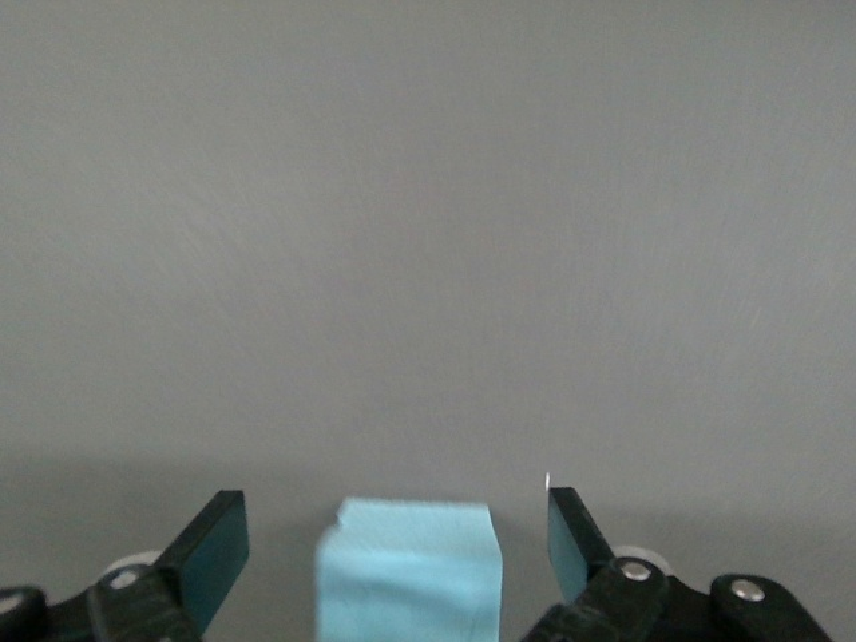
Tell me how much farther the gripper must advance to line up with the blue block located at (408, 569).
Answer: Around 1.9 cm
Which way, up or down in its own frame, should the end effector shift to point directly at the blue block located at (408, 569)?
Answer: Down
